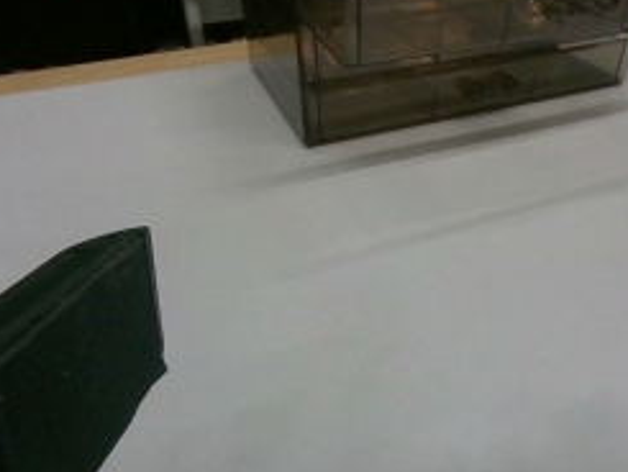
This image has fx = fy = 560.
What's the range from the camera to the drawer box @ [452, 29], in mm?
241 mm
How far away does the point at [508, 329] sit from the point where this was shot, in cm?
20.8 cm
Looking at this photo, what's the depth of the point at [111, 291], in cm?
7.7 cm
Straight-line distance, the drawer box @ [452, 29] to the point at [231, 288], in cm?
14.8 cm
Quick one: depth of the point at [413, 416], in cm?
18.2 cm
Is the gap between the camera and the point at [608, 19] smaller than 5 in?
no
